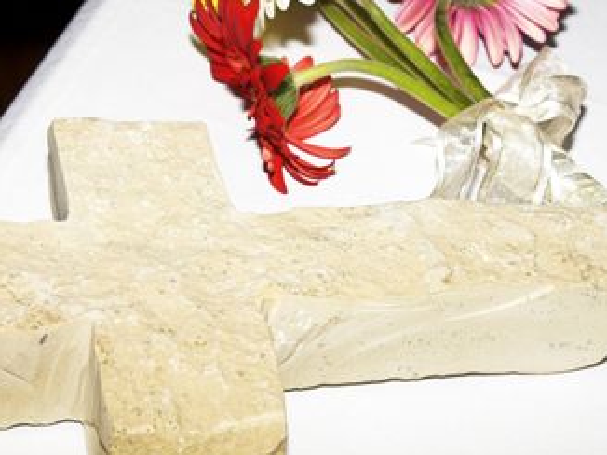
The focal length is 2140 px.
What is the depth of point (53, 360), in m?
0.849
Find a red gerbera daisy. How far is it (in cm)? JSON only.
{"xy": [267, 88], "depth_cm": 94.0}
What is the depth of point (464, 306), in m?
0.884
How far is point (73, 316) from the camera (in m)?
0.842
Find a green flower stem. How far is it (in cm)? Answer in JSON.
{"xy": [384, 75], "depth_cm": 97.3}
